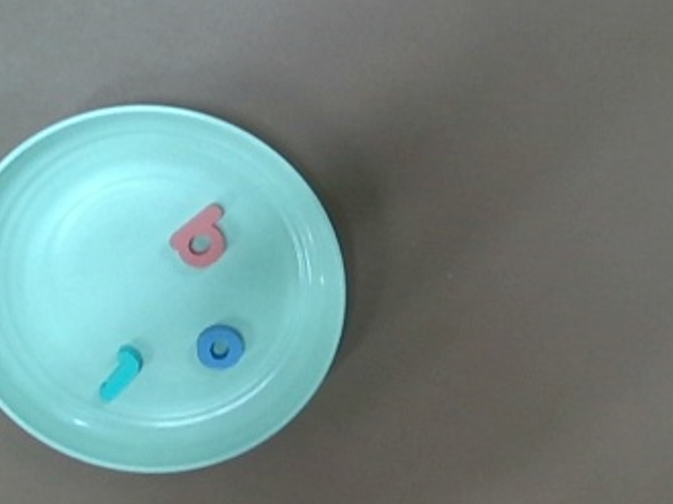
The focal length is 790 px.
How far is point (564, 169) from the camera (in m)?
0.437
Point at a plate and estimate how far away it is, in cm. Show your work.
Location: (149, 275)
Opposite edges: (147, 106), (147, 470)
Size in the image = 470 − 106 = 364 px
True size ≈ 19.5 cm
Depth = focal length × true size ÷ size in the image = 790 × 19.5 ÷ 364 = 42.3 cm
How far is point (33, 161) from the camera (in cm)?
38.1
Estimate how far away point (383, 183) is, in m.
0.425
